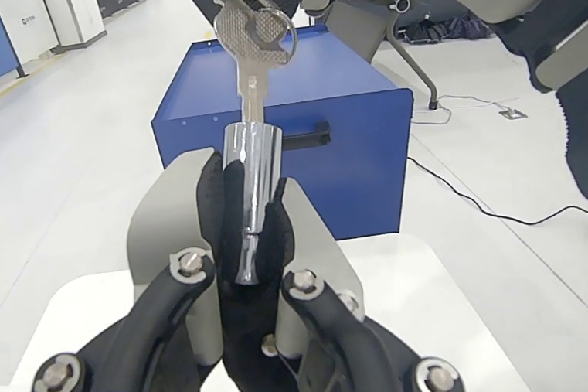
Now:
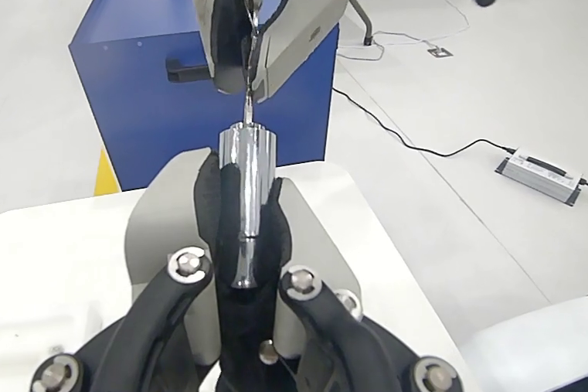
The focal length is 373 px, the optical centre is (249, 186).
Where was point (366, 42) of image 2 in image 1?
[431, 106]
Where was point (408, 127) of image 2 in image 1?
[485, 193]
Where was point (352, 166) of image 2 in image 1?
[429, 236]
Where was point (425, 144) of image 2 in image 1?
[506, 212]
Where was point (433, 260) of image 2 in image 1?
[527, 343]
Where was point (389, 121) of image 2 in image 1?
[462, 186]
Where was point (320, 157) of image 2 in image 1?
[395, 229]
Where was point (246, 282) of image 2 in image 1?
moved
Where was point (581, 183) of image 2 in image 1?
out of view
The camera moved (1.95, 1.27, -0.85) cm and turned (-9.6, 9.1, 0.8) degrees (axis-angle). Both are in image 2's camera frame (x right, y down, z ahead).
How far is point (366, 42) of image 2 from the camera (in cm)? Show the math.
Same point in image 1: (431, 106)
Lens distortion: small
Corrected for the turn = (431, 106) rotated by (9.6, -9.1, -0.8) degrees = (368, 43)
Shift in x = 368 - 366 = 2 px, too small to triangulate
Estimated depth: about 257.4 cm
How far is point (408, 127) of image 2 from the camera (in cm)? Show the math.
Same point in image 1: (485, 193)
Lens distortion: small
Corrected for the turn = (485, 193) rotated by (9.6, -9.1, -0.8) degrees = (411, 129)
Shift in x = 411 - 408 = 3 px, too small to triangulate
Estimated depth: about 181.2 cm
